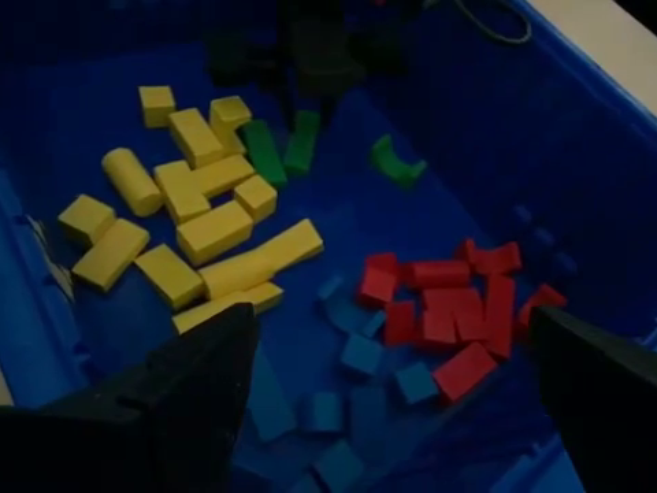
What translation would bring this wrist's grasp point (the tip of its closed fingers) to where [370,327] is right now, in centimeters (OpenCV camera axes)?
(2.2, 5.2, 27.5)

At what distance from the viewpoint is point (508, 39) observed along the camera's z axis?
0.387 m

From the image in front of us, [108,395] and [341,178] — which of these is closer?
[108,395]

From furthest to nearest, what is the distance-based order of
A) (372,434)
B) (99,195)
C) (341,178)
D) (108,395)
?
(341,178), (99,195), (372,434), (108,395)

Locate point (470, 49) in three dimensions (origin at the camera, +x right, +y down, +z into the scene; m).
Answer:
(0.139, -0.193, 0.429)

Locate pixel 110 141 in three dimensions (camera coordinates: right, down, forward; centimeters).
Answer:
(-21.6, -10.4, 44.6)

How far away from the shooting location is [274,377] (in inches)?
13.64

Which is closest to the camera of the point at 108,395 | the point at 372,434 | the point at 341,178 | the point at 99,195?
the point at 108,395

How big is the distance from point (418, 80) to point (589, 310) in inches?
11.97

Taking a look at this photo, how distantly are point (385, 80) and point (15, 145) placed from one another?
1.294ft

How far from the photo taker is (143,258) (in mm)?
383

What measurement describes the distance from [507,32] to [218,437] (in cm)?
42.3

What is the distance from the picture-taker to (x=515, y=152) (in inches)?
17.11

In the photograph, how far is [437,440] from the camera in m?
0.343

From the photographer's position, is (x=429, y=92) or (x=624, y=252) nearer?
(x=624, y=252)

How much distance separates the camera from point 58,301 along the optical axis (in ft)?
0.564

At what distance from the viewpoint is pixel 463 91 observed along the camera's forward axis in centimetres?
45.5

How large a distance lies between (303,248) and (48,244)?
216mm

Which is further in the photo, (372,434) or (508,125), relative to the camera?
(508,125)

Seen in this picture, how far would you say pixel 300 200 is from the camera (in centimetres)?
46.8

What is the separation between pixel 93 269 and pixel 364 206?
267mm

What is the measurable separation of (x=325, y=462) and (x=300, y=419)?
0.131 feet

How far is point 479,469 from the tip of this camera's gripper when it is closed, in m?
0.149

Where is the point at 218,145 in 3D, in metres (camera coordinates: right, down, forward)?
(-0.108, -0.099, 0.442)

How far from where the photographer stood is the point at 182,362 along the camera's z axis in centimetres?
7.4

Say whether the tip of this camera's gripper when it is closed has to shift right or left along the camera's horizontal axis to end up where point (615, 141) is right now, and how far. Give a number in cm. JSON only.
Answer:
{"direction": "right", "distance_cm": 22.1}

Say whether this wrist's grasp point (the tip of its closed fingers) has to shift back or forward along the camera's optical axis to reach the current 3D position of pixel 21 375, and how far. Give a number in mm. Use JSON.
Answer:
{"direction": "forward", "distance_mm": 42}
